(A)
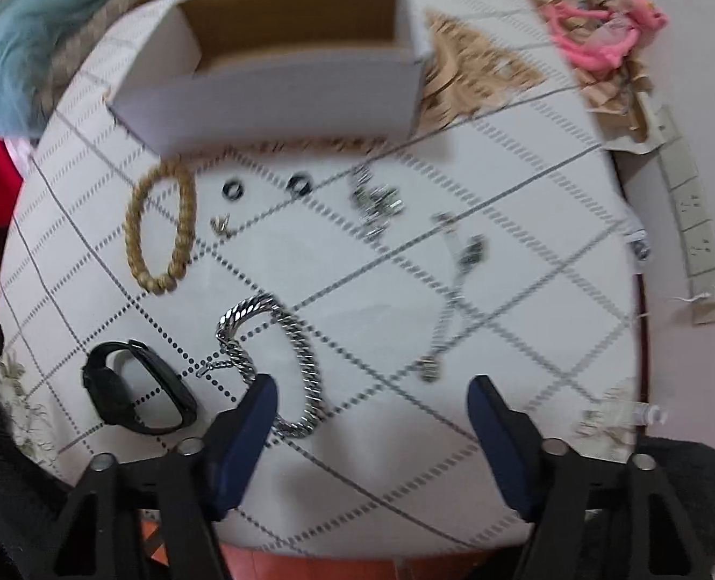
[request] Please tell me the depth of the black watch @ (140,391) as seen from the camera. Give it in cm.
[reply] 17 centimetres
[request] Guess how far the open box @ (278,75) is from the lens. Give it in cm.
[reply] 14 centimetres
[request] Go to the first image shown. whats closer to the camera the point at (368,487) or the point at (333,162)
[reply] the point at (368,487)
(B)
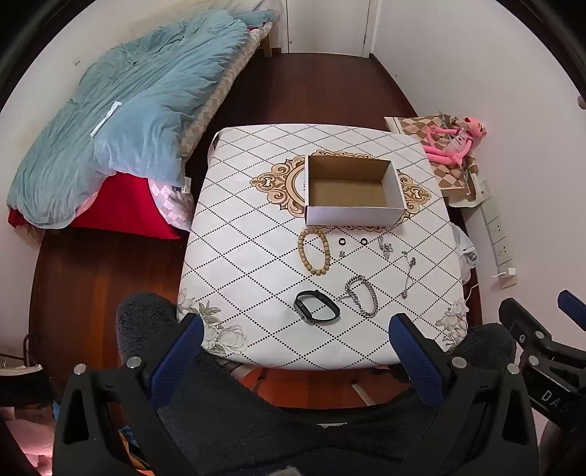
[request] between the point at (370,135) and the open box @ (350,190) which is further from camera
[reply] the point at (370,135)
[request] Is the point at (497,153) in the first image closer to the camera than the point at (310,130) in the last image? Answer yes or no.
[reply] yes
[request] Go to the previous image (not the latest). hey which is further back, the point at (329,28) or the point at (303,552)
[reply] the point at (329,28)
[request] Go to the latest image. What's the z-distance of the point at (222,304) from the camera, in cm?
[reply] 38 centimetres
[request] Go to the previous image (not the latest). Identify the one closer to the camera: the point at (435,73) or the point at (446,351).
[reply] the point at (446,351)
